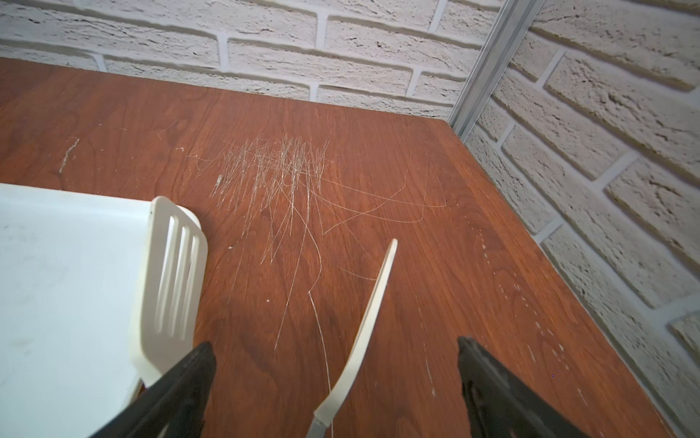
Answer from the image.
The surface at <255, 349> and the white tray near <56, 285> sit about 0.13 m from each other.
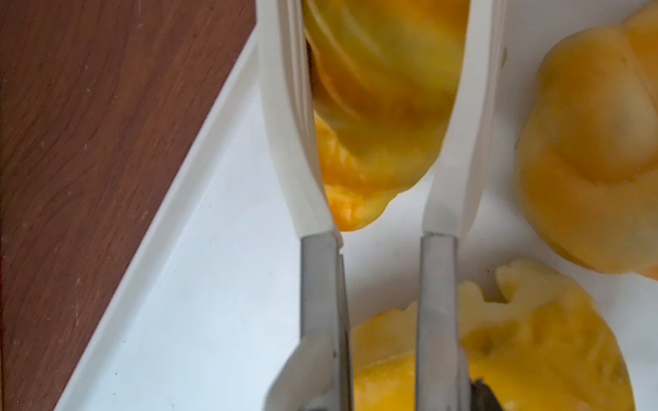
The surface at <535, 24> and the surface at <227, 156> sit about 0.12 m from each other.
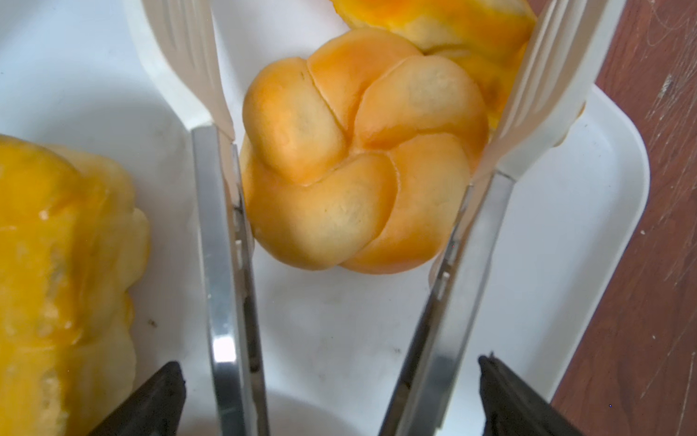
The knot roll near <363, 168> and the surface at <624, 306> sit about 0.17 m from each other.
